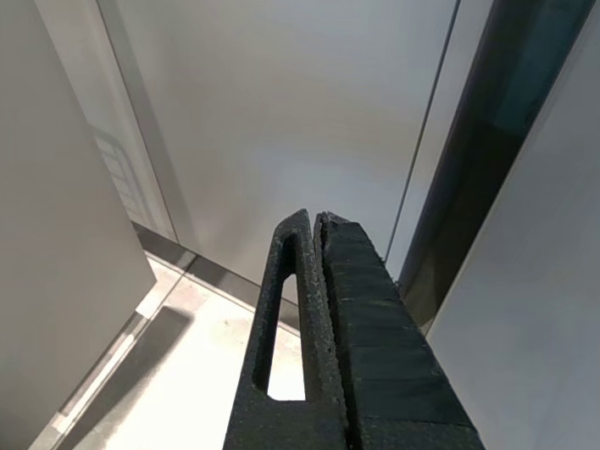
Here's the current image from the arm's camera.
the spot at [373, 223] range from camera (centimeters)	44.0
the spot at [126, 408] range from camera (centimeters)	54.2
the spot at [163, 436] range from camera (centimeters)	52.9
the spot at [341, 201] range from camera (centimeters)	44.1
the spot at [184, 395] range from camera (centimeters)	55.0
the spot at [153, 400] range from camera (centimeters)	54.8
